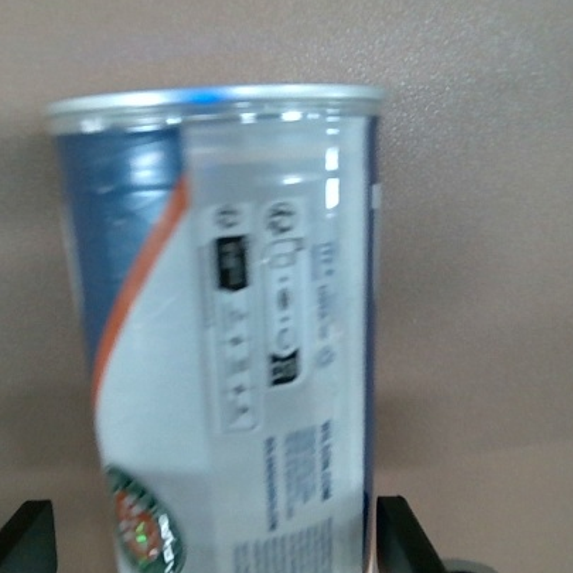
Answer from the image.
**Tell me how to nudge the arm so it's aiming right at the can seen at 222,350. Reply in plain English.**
In the wrist camera view, aligning the jaws with the can seen at 222,350 takes a move of 0.2 inches to the right and 2.2 inches up.

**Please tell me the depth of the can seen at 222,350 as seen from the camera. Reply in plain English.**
From the lens, the can seen at 222,350 is about 4.4 inches away.

